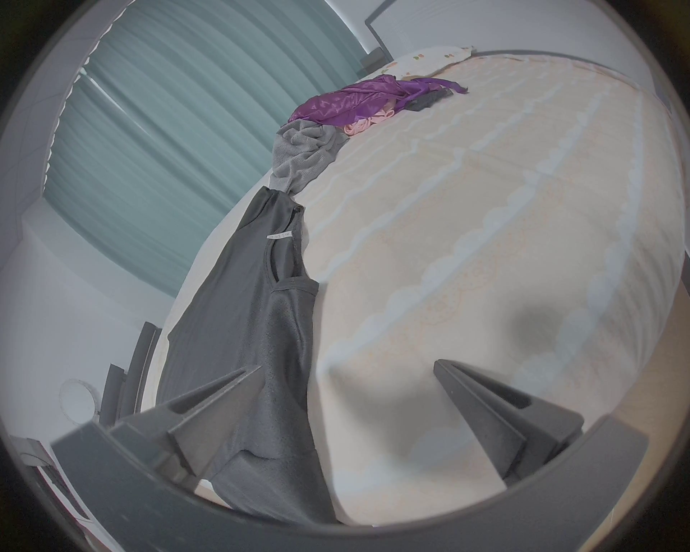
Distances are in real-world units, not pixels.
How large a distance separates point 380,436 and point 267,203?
0.424m

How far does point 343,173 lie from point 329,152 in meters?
0.122

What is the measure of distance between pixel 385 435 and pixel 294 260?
18.4 centimetres

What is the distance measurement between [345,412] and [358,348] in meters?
0.041

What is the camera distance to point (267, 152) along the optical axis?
1257 mm

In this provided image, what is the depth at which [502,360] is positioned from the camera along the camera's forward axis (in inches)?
2.58

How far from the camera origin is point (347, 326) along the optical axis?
130 millimetres

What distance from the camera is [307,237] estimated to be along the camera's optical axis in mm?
235

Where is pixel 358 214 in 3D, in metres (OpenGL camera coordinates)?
(0.015, 0.066, -0.193)

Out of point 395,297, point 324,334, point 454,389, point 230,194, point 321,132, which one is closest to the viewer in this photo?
point 454,389

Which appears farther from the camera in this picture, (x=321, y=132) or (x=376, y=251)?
(x=321, y=132)

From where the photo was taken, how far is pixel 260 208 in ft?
1.248

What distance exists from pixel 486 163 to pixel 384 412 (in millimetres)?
207

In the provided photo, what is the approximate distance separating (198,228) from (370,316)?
2.092m

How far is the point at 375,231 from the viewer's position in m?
0.164

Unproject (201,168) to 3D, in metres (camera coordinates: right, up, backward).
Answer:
(-1.192, 0.891, -1.171)

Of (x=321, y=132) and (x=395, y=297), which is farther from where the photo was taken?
(x=321, y=132)

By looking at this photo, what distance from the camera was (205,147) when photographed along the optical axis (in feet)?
3.498

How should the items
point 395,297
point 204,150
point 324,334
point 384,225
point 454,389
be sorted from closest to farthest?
point 454,389 → point 395,297 → point 324,334 → point 384,225 → point 204,150

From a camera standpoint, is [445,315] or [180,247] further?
[180,247]

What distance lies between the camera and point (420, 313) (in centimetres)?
10.3

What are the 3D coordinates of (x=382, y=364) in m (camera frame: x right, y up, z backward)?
(0.022, -0.051, -0.101)

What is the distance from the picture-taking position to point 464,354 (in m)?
0.078
